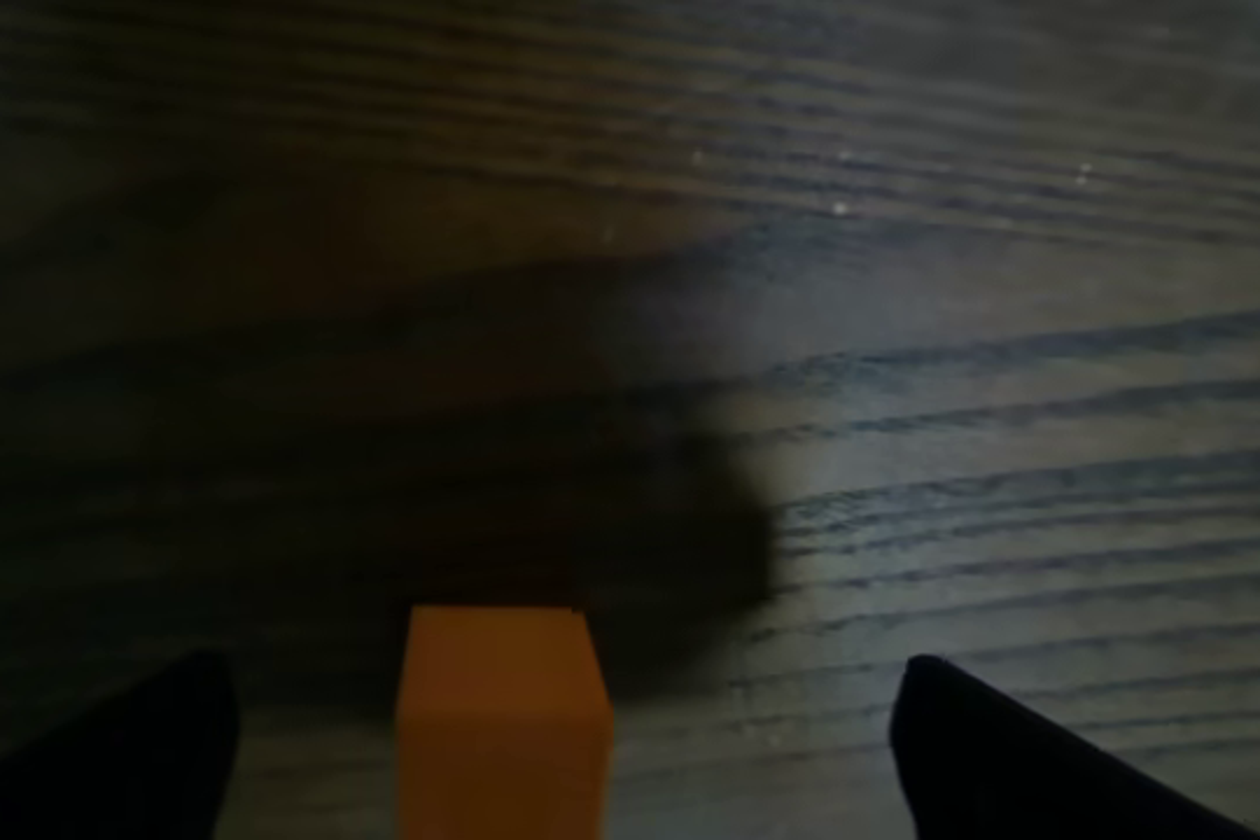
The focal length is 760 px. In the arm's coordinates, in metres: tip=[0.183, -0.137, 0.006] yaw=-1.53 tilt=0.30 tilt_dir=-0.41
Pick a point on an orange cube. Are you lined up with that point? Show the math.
Orange cube: pixel (502, 715)
Going straight down, the gripper lands at: (558, 700)
Gap right in the picture ≈ -0.008 m
Gap up in the picture ≈ 0.005 m
Picture right, in the arm's axes = (cos(yaw), sin(yaw)) = (cos(-1.53), sin(-1.53)) = (0.041, -0.999)
Picture up, in the arm's axes = (-sin(yaw), cos(yaw)) = (0.999, 0.041)
Move = gap right * picture right + gap up * picture up = -0.008 * (0.041, -0.999) + 0.005 * (0.999, 0.041) = (0.005, 0.008) m
Target = tip + move = (0.183, -0.137) + (0.005, 0.008) = (0.188, -0.129) m
Distance to move = sqrt(0.005^2 + 0.008^2) = 0.009 m
Lined up (within 0.02 m)? 0.009 < 0.02, so yes
